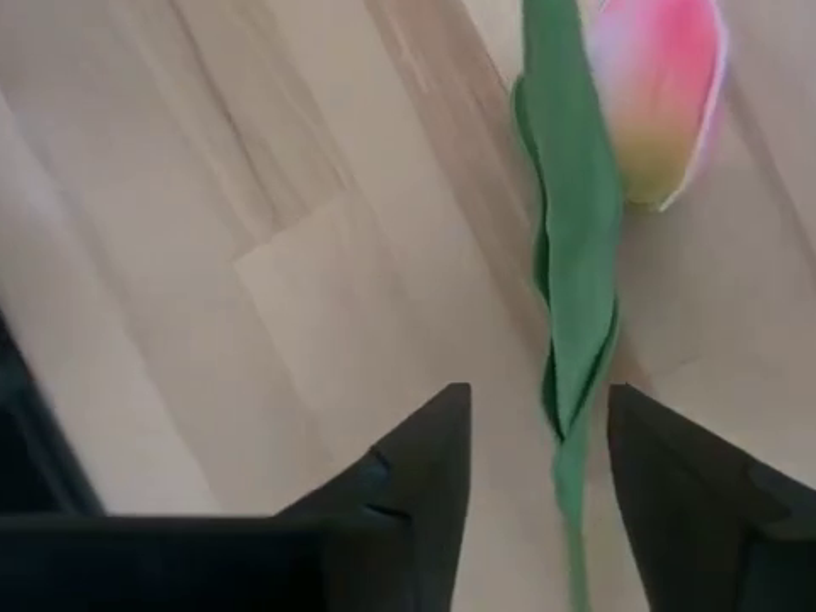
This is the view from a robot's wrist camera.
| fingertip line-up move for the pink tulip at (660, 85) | 2.2 cm to the right and 5.9 cm up |
